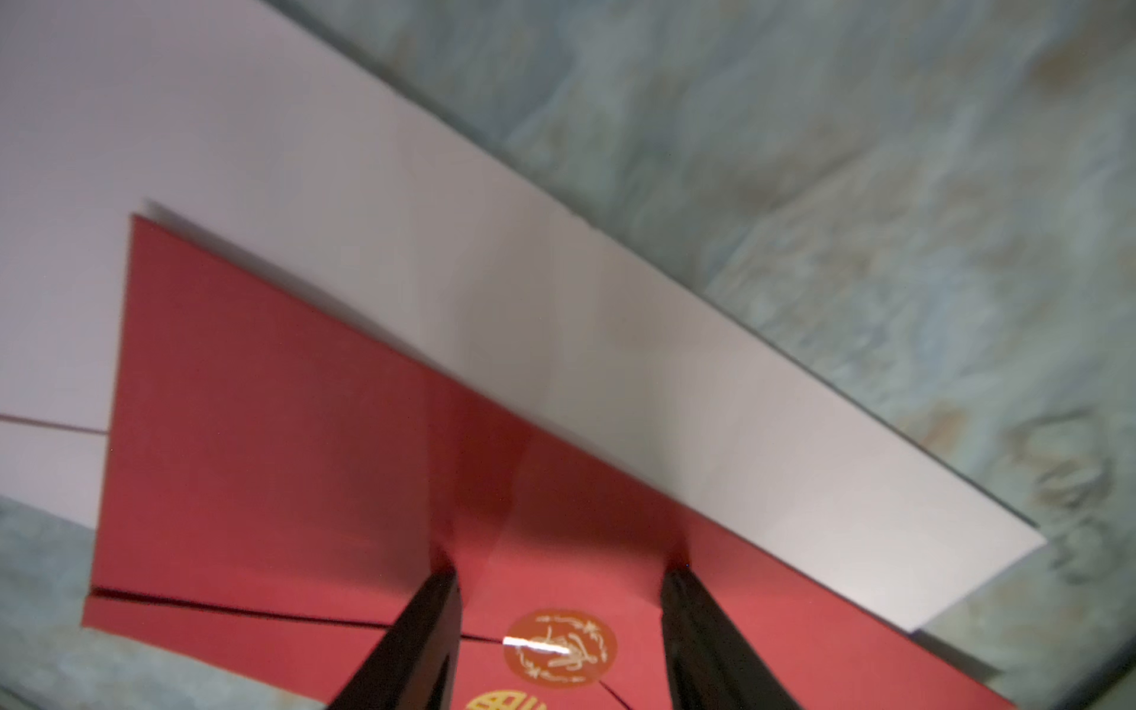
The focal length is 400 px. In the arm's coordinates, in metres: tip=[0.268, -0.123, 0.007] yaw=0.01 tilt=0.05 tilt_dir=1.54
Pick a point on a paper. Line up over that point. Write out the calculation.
Paper: pixel (187, 109)
Spot straight below the gripper: (560, 572)
Gap right in the picture ≈ -0.053 m
Gap up in the picture ≈ 0.093 m
Picture right, in the arm's axes = (cos(yaw), sin(yaw)) = (cos(0.01), sin(0.01)) = (1.000, 0.010)
Picture up, in the arm's axes = (-sin(yaw), cos(yaw)) = (-0.010, 1.000)
Move = gap right · picture right + gap up · picture up = -0.053 · (1.000, 0.010) + 0.093 · (-0.010, 1.000) = (-0.054, 0.092) m
Goal = tip + move = (0.268, -0.123) + (-0.054, 0.092) = (0.214, -0.031) m
Distance to move = √((-0.054)² + 0.092²) = 0.107 m
Lined up before the move (within 0.02 m)? 0.107 ≥ 0.02, so no
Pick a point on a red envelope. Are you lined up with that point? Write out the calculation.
Red envelope: pixel (305, 464)
Spot straight below the gripper: (560, 572)
Gap right in the picture ≈ -0.056 m
Gap up in the picture ≈ 0.031 m
Picture right, in the arm's axes = (cos(yaw), sin(yaw)) = (cos(0.01), sin(0.01)) = (1.000, 0.010)
Picture up, in the arm's axes = (-sin(yaw), cos(yaw)) = (-0.010, 1.000)
Move = gap right · picture right + gap up · picture up = -0.056 · (1.000, 0.010) + 0.031 · (-0.010, 1.000) = (-0.056, 0.030) m
Goal = tip + move = (0.268, -0.123) + (-0.056, 0.030) = (0.212, -0.093) m
Distance to move = √((-0.056)² + 0.030²) = 0.064 m
Lined up (within 0.02 m)? 0.064 ≥ 0.02, so no
